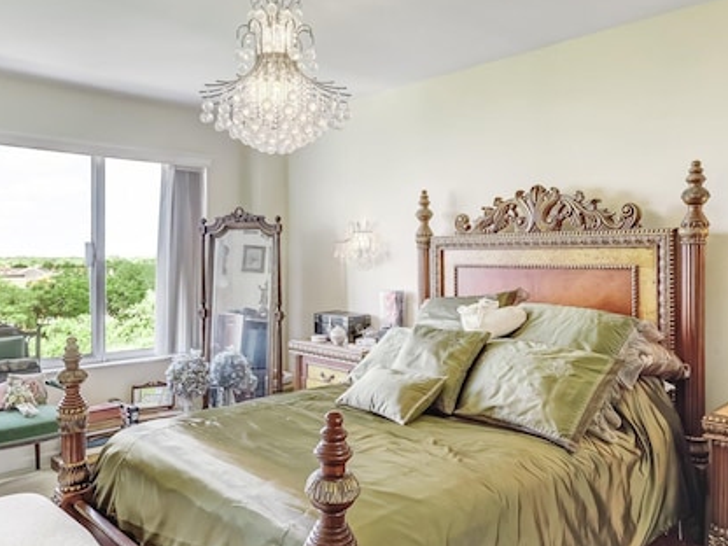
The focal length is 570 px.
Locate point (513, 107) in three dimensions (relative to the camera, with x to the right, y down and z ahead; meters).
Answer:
(0.93, -1.03, 3.60)

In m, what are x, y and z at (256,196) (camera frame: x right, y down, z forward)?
(-0.96, -0.68, 5.08)

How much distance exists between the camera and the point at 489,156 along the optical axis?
3.73 m

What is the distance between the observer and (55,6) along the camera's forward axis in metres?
2.74

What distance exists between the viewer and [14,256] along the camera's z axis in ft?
13.1

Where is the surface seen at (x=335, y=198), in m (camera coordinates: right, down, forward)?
(-0.24, -0.62, 4.74)

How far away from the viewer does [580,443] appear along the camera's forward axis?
85.5 inches

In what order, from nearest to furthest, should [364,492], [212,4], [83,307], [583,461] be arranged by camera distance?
[364,492]
[583,461]
[212,4]
[83,307]

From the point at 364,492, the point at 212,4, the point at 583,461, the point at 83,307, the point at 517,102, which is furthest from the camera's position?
the point at 83,307

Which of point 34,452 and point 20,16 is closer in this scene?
point 20,16

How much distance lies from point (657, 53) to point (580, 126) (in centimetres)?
51

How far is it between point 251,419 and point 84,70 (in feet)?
8.92

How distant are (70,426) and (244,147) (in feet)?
11.2

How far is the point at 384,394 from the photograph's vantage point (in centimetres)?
249

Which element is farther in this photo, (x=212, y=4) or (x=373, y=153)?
(x=373, y=153)

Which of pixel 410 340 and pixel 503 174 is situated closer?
pixel 410 340

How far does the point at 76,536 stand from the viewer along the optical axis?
178cm

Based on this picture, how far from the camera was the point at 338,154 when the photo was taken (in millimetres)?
4708

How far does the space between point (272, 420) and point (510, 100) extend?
247 centimetres

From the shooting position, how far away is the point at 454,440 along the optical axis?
214 cm

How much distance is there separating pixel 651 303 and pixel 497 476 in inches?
61.8

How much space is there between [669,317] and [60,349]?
13.2 ft

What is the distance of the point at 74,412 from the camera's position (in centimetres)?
224
